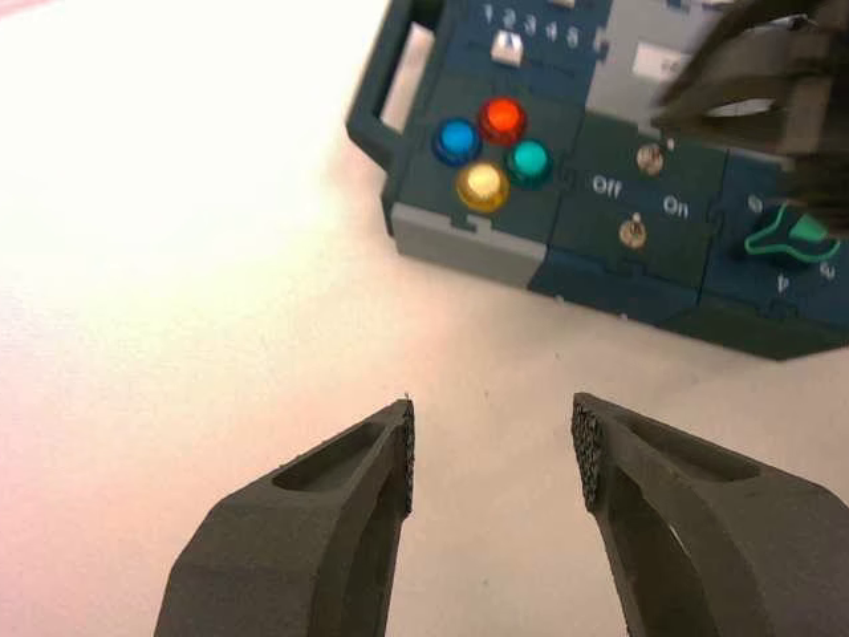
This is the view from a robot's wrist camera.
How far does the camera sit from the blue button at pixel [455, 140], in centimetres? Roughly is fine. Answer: 36 centimetres.
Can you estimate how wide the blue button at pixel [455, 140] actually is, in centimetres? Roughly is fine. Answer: 3 centimetres.
